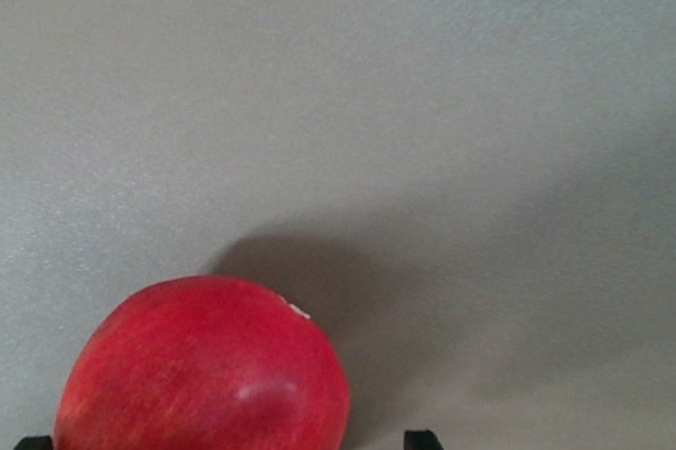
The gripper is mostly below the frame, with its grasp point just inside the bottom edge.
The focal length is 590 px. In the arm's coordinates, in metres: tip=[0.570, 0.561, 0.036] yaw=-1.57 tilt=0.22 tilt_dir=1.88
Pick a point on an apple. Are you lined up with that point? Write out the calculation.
Apple: at (198, 424)
Where the gripper would land: (232, 443)
Offset right in the picture ≈ 0.002 m
Offset up in the picture ≈ 0.024 m
Picture right, in the arm's axes = (cos(yaw), sin(yaw)) = (cos(-1.57), sin(-1.57)) = (0.001, -1.000)
Picture up, in the arm's axes = (-sin(yaw), cos(yaw)) = (1.000, 0.001)
Move = offset right × picture right + offset up × picture up = 0.002 × (0.001, -1.000) + 0.024 × (1.000, 0.001) = (0.024, -0.002) m
Goal = tip + move = (0.570, 0.561) + (0.024, -0.002) = (0.594, 0.559) m
Distance to move = √(0.024² + (-0.002)²) = 0.024 m
Lined up (within 0.02 m)? 0.024 ≥ 0.02, so no
